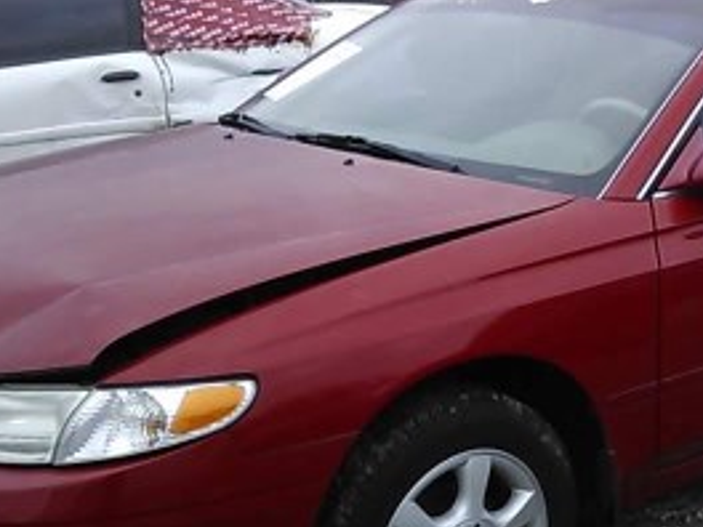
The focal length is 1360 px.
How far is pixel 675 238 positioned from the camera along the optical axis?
3.24 meters

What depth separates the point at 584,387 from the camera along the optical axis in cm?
309

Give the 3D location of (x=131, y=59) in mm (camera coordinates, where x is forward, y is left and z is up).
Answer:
(6966, 1069, 993)

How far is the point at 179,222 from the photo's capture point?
3123mm

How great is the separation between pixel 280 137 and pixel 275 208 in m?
0.75

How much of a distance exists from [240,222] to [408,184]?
0.45m

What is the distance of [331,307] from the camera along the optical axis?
2.77m

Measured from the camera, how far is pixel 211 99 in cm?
709

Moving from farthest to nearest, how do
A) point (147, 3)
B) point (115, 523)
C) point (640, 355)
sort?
point (147, 3), point (640, 355), point (115, 523)

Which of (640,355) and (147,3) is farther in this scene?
(147,3)

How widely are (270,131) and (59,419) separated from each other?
5.10 ft

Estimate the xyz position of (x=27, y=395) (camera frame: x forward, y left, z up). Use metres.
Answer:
(2.61, 0.60, -0.25)

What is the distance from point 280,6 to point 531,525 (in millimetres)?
5300

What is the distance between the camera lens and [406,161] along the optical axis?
3504 mm

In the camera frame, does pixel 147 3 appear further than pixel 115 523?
Yes

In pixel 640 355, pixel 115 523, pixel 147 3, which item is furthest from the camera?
pixel 147 3

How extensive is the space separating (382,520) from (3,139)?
13.9ft

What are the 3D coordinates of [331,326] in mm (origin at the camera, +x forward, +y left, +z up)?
(2736, 39, -126)

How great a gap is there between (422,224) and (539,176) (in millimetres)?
432

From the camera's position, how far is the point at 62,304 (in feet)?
9.05

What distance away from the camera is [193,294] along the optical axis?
2.75 meters

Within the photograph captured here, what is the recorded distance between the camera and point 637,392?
320 cm
